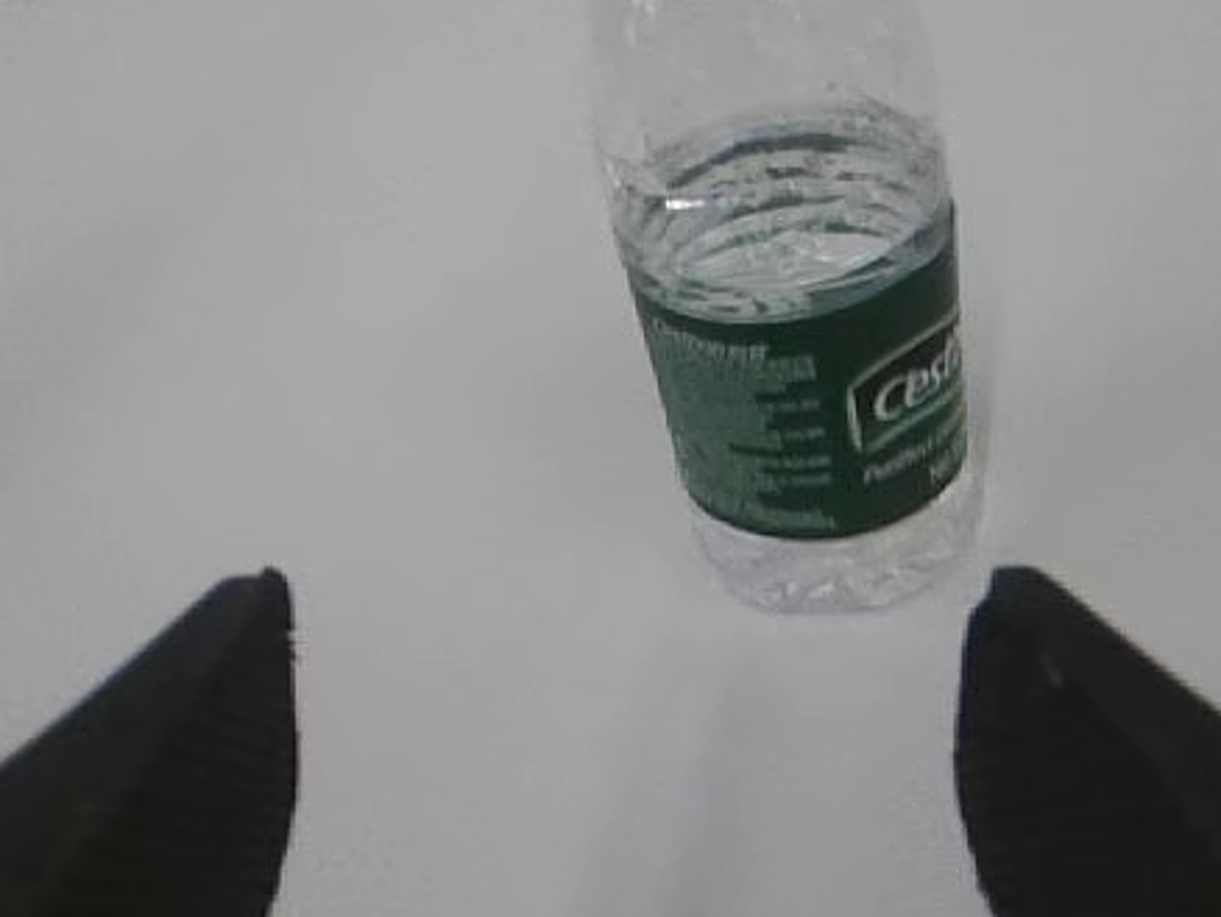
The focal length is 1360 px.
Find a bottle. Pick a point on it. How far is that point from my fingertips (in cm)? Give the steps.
Where the fingertips would meet: pixel (614, 617), depth ≈ 12.1 cm
Bottle: pixel (807, 271), depth ≈ 22.2 cm
Ahead = object depth − fingertip depth = 22.2 − 12.1 = 10.1 cm
Right of the fingertips ≈ 3.0 cm
Down from the fingertips ≈ -3.5 cm
Total distance = √(ahead² + right² + down²) = √(10.1² + 3.0² + (-3.5)²) = 11.1 cm
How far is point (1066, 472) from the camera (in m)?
0.29
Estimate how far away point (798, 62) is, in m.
0.21
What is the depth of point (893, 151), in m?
0.22
